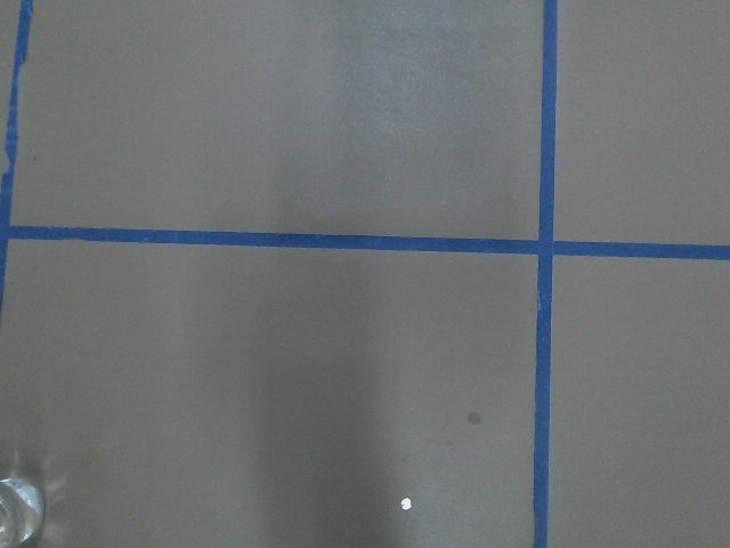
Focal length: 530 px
(1) Does the gap between the lens and the surface at (67, 42) exceed 81 cm? Return a boolean.
Solution: False
(2) How far off is the surface at (413, 209) from whoever took this picture in cm? Round it.
Solution: Roughly 38 cm from the viewpoint.
(3) I want to know how far the surface at (338, 53) is from the camera. Measure in cm. Round it.
Solution: Maybe 39 cm.
